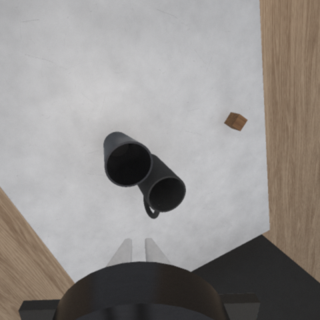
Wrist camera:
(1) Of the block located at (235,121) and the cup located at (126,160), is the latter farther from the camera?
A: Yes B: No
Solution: B
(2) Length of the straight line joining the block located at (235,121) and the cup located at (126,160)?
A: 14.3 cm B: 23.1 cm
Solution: B
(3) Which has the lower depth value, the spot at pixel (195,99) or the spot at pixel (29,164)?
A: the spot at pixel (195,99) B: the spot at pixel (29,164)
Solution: B
